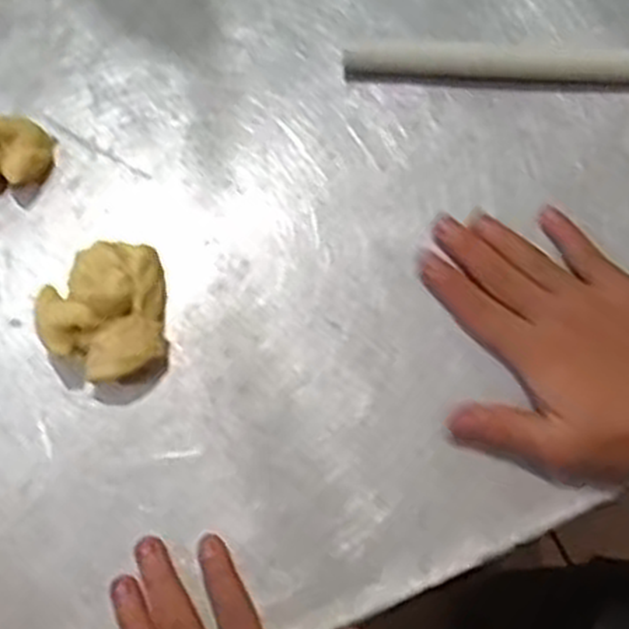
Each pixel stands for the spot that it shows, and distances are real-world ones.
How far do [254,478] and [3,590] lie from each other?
0.438ft

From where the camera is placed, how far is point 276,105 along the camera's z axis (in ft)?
1.810

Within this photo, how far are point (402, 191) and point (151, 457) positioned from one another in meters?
0.201

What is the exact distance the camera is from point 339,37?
56.4cm

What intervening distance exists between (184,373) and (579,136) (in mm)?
265

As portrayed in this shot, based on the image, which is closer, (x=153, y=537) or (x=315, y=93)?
(x=153, y=537)

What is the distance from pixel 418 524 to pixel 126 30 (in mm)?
328

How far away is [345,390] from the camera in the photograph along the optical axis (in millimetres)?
520

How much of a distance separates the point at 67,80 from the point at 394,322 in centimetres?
23.9

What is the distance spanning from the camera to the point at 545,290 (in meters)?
0.519

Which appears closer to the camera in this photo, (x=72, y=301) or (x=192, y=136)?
(x=72, y=301)

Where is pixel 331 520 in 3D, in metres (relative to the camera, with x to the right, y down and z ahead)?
(0.008, 0.103, 0.500)

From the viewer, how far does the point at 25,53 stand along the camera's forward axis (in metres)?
0.553

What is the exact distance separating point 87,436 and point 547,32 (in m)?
0.355

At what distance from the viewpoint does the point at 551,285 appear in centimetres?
52.0

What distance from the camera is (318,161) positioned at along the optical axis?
54.7 centimetres

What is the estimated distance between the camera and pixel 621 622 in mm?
435

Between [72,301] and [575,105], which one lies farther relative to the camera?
[575,105]

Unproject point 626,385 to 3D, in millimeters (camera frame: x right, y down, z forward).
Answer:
(150, 33, 471)

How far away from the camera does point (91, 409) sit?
502 millimetres

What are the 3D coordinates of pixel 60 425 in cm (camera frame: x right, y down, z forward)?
(-13.1, 5.6, 49.9)
